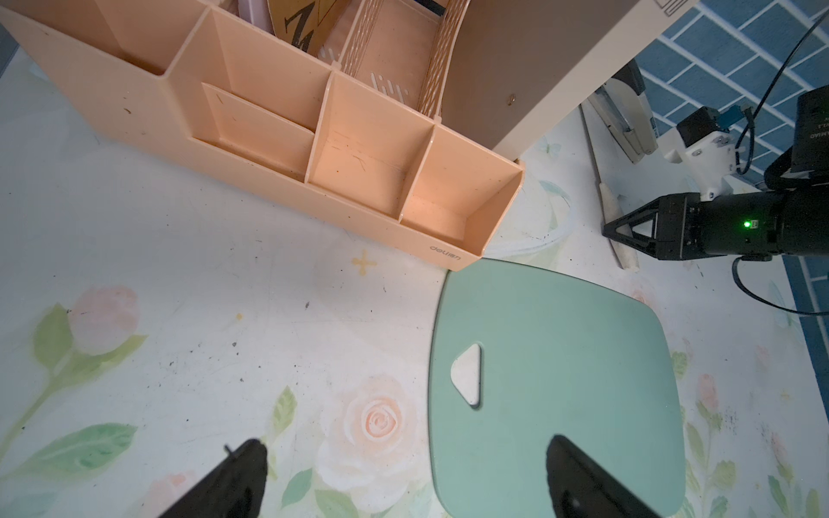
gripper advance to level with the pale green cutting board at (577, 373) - 0.186m
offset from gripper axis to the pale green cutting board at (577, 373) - right 0.195m and down 0.162m
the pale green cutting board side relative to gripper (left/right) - right
